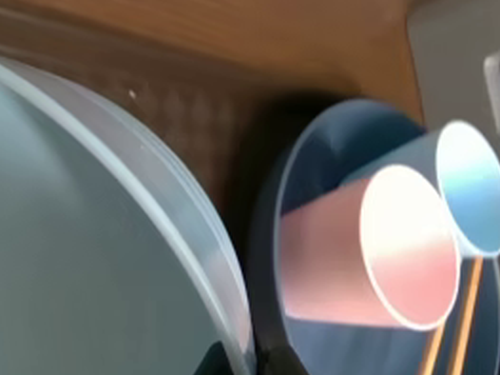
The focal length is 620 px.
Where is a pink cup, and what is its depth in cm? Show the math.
Position in the image: (364, 261)
Edge pixels: (369, 177), (369, 324)
Apparent size = 324 − 177 = 147 px
Actual size ≈ 6.8 cm
Distance = focal length × actual size / apparent size = 620 × 6.8 / 147 = 28.7 cm
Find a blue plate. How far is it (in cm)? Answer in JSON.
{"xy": [360, 358], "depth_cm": 36.9}
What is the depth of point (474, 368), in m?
0.378
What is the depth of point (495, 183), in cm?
36.9
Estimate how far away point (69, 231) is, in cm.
13.1
